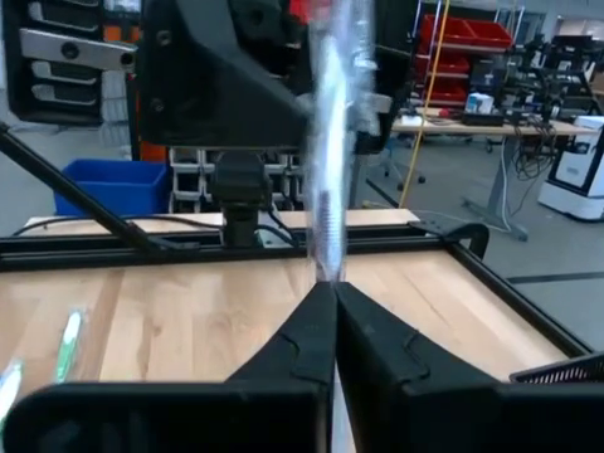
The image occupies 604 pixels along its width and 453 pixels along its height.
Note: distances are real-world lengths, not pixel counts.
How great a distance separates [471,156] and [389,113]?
197.67 inches

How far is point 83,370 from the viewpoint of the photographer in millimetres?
412

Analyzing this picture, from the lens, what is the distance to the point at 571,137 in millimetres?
3251

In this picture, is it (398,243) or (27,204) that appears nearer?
(398,243)

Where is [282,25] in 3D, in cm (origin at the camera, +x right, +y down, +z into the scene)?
(-0.9, -9.4, 19.0)

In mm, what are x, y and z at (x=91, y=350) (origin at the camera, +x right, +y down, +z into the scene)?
(-232, 136, 439)

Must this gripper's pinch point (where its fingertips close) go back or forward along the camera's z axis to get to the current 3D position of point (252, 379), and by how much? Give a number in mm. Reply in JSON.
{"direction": "back", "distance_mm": 52}

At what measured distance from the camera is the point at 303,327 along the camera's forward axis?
77mm

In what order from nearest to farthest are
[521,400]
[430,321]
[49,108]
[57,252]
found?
[521,400], [49,108], [430,321], [57,252]

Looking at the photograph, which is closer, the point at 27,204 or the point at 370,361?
the point at 370,361

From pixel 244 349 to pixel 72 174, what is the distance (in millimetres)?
2213

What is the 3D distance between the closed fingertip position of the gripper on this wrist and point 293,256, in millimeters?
556

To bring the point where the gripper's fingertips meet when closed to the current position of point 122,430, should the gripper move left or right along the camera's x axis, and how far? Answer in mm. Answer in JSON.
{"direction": "left", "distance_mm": 24}

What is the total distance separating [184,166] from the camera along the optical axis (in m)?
2.179

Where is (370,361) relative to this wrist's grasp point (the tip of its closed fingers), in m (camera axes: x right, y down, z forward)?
(0.004, 0.005, -0.038)

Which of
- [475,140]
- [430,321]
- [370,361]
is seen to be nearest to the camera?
[370,361]

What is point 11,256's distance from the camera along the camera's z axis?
1.863ft

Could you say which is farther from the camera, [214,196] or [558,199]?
[558,199]

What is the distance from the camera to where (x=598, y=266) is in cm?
258.6

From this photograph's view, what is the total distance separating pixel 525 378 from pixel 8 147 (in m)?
0.638

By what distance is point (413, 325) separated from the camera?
1.745 feet

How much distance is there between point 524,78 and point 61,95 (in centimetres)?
417.3

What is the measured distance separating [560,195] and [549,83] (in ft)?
2.968

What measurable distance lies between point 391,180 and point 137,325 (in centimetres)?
350.6

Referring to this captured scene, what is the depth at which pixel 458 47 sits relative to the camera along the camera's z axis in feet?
15.182

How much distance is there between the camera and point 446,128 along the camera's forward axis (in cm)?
233.1

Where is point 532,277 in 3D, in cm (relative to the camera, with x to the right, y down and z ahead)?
(133.4, 29.5, 237.9)
